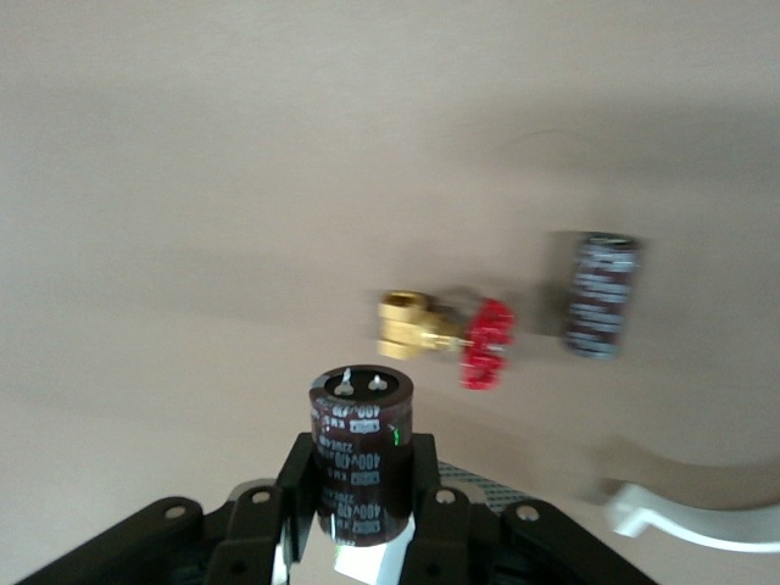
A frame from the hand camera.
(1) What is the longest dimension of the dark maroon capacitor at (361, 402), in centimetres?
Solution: 5.1
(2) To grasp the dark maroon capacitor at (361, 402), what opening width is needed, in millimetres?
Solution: 27
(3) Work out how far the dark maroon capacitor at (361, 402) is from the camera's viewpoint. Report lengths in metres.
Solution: 0.126
